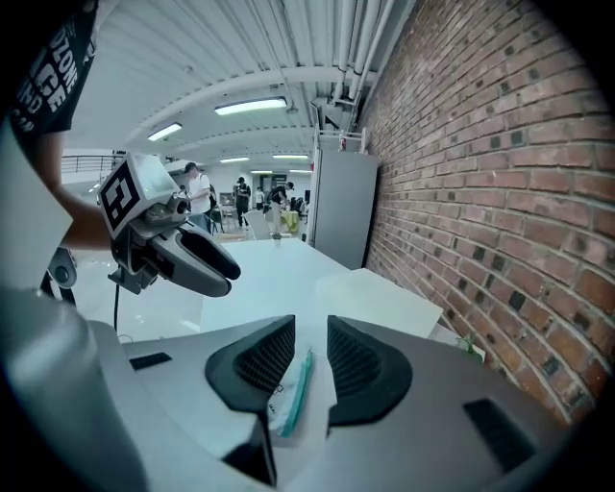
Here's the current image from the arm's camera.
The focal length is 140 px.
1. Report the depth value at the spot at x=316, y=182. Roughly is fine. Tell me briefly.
1232 millimeters.
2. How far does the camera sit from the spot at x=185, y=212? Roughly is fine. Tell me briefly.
That's 160 millimeters.
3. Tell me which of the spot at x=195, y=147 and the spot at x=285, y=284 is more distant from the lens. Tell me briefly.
The spot at x=195, y=147 is farther.
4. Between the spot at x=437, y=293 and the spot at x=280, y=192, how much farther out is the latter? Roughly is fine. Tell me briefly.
The spot at x=280, y=192 sits 3675 millimeters further back.
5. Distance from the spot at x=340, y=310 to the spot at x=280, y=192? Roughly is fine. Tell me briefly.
They're about 4272 millimeters apart.
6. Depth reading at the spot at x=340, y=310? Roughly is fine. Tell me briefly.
Maybe 355 millimeters.
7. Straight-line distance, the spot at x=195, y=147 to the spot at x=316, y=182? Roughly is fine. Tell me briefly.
Best guess: 5055 millimeters.
